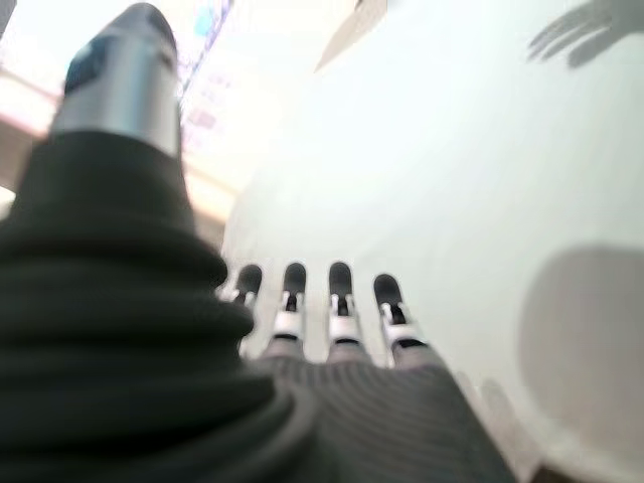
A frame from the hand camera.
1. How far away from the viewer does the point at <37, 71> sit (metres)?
2.277m
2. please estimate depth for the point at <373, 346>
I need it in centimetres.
37.9cm
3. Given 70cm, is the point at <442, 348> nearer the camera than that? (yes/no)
Yes
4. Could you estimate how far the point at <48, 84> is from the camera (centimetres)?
232.0cm
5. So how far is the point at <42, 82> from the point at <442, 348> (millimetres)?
3024mm
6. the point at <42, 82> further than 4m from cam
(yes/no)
No
